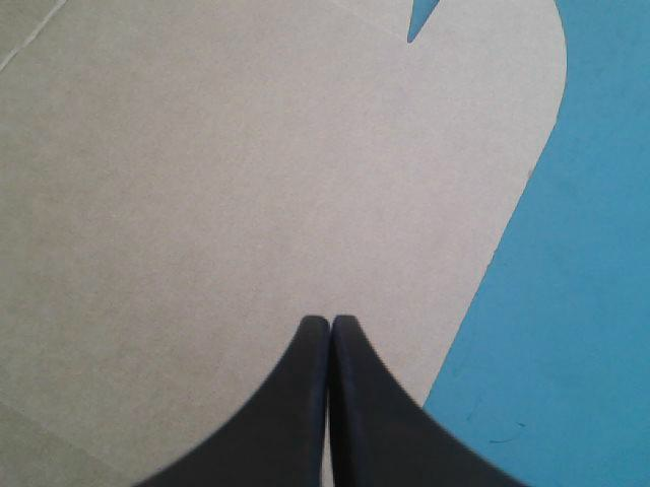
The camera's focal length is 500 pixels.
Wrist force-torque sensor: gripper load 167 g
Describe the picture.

A dark two-fingered gripper points over a flat beige surface, with a blue area along the right side and a small blue point at the top.

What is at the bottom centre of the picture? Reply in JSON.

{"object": "dark gripper fingers"}

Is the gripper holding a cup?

No, it isn't.

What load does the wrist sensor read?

167 g

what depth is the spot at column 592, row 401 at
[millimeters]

269 millimetres

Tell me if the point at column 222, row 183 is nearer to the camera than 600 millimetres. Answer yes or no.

Yes

